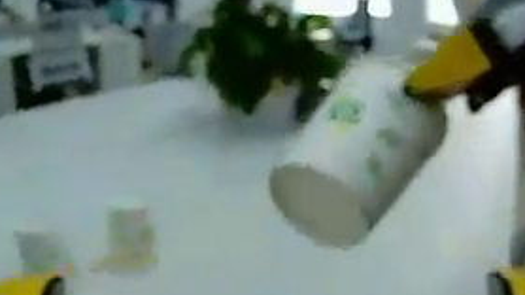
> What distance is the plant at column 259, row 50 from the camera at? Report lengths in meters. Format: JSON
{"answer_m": 0.804}
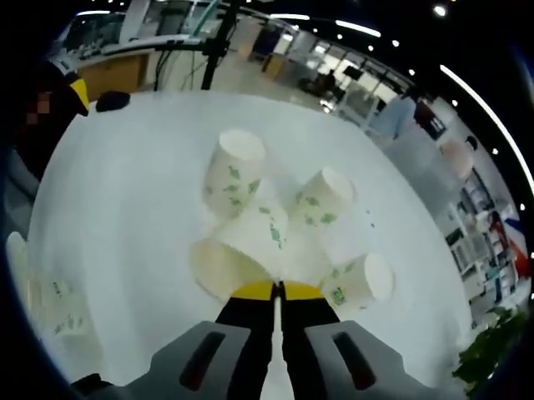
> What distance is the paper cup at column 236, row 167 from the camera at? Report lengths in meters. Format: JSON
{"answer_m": 0.156}
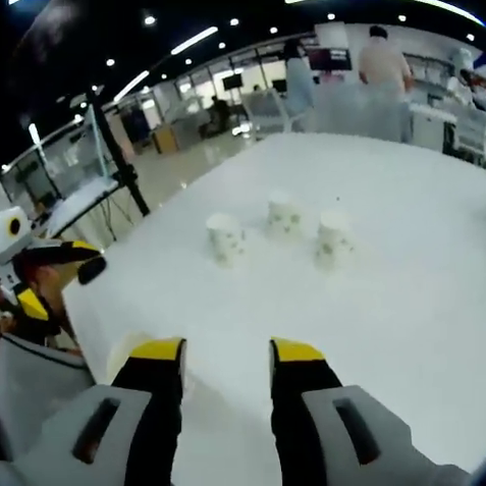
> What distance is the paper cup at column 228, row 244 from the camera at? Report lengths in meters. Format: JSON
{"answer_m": 0.352}
